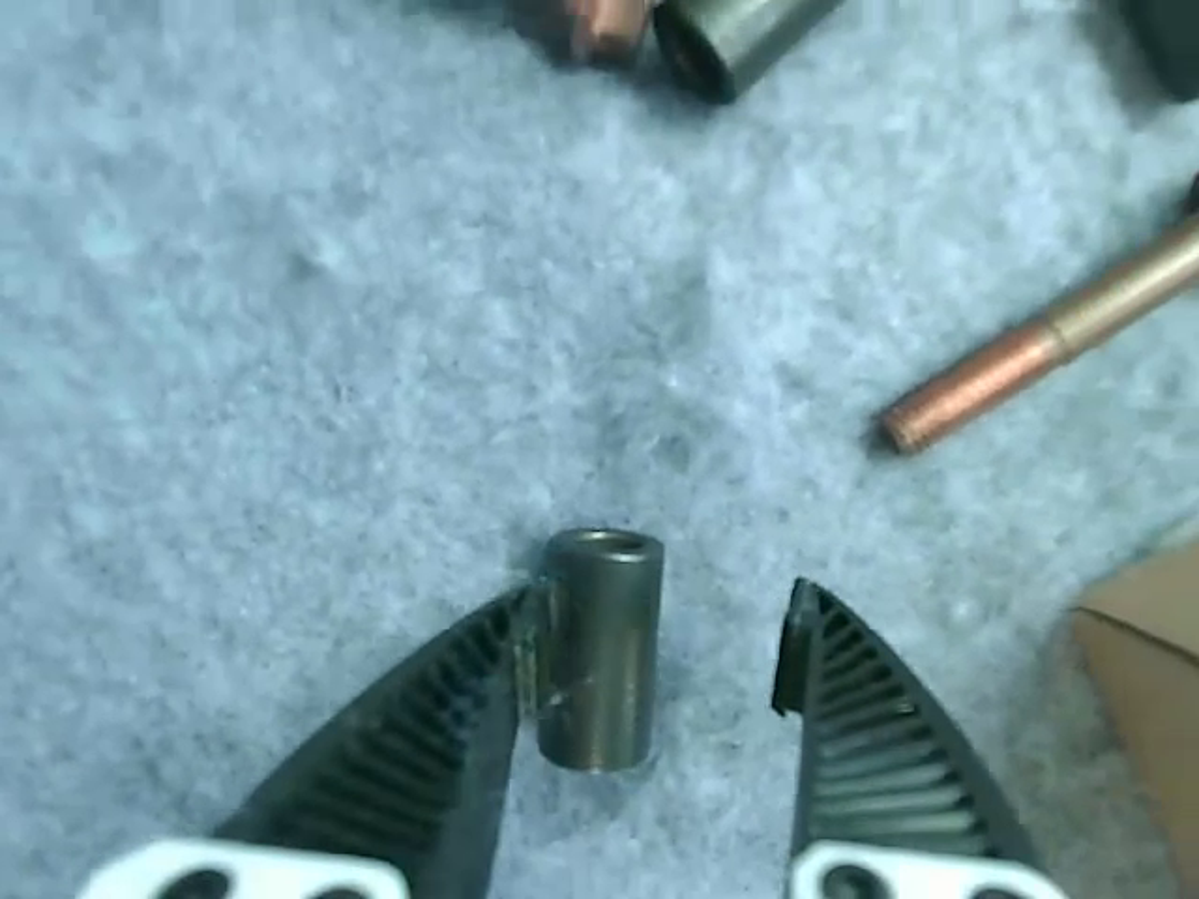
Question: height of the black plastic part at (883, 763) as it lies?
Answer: approximately 0.06 metres

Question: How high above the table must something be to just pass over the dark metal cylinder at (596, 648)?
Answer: approximately 0.02 metres

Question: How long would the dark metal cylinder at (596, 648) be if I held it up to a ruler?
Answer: approximately 0.03 metres

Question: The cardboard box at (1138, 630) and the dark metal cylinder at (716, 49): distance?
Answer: approximately 0.11 metres

